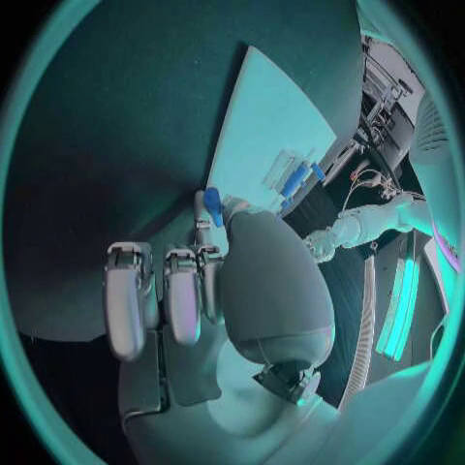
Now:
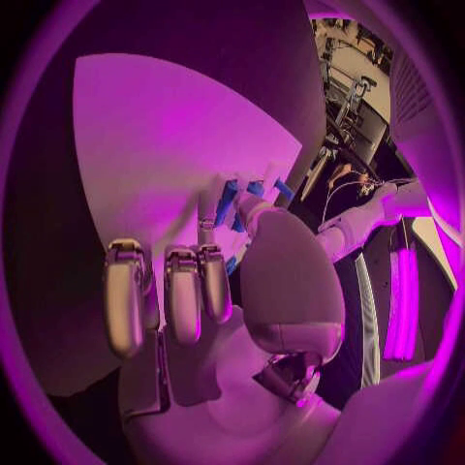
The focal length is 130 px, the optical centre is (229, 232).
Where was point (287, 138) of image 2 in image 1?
[328, 130]
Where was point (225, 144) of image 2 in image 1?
[294, 130]
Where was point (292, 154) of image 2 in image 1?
[328, 143]
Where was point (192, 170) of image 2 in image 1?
[274, 142]
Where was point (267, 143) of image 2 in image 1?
[315, 133]
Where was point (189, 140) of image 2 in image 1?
[280, 124]
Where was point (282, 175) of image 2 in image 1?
[317, 159]
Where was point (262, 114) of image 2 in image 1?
[318, 113]
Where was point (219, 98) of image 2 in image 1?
[301, 101]
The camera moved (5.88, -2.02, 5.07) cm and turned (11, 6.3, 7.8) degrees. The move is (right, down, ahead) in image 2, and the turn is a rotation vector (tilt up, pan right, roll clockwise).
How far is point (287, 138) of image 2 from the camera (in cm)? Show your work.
In image 1: (328, 130)
Lens distortion: too large to triangulate
Depth ≈ 19.4 cm
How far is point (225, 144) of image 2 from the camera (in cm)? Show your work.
In image 1: (294, 130)
Lens distortion: too large to triangulate
Depth ≈ 11.2 cm
